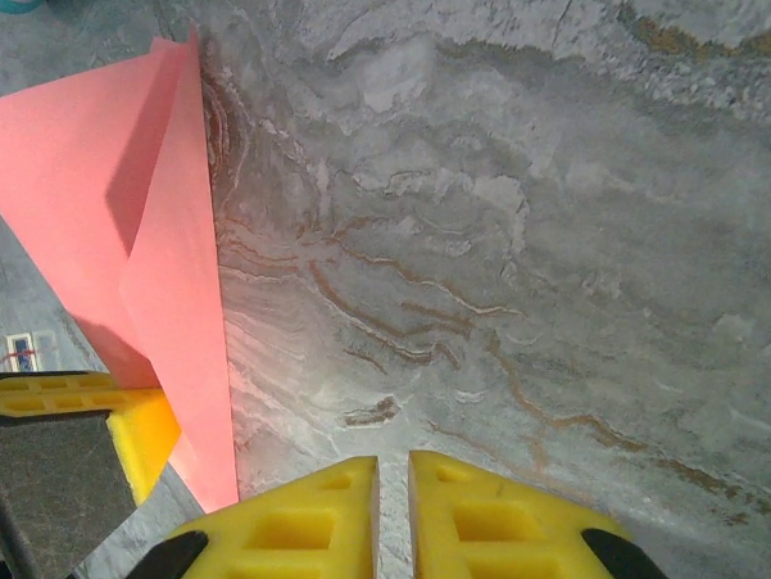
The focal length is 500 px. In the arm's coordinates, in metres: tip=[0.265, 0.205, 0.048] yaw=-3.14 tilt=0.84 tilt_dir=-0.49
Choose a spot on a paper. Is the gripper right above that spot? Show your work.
Paper: pixel (157, 236)
Where the gripper would land: (495, 428)
Error right in the image ≈ -0.135 m
Error up in the image ≈ 0.049 m
Image right, in the arm's axes = (cos(yaw), sin(yaw)) = (cos(-3.14), sin(-3.14)) = (-1.000, -0.002)
Image up, in the arm's axes = (-sin(yaw), cos(yaw)) = (0.002, -1.000)
Move = error right × image right + error up × image up = -0.135 × (-1.000, -0.002) + 0.049 × (0.002, -1.000) = (0.135, -0.049) m
New position = tip + move = (0.265, 0.205) + (0.135, -0.049) = (0.400, 0.156) m
Distance to move = √(0.135² + (-0.049)²) = 0.144 m
Lined up (within 0.02 m)? 0.144 ≥ 0.02, so no
